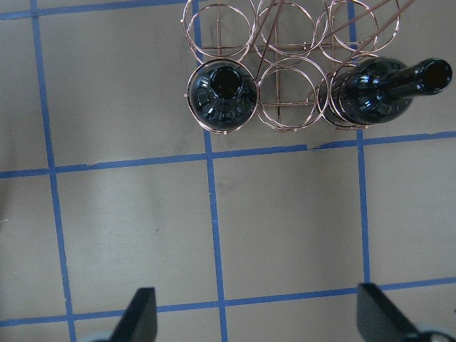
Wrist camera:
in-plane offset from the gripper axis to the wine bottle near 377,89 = right by 5.4 inches, up by 4.9 inches
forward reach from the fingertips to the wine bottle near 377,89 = 7.3 inches
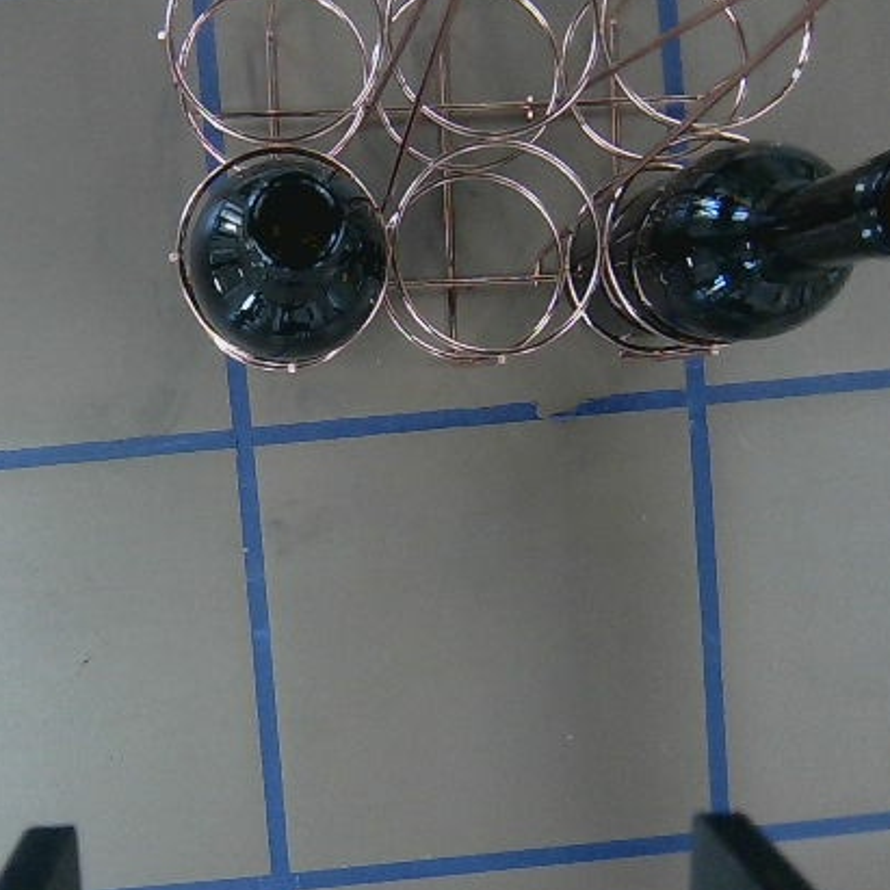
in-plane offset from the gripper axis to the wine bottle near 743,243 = right by 5.4 inches, up by 4.7 inches
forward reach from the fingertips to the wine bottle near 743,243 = 7.6 inches
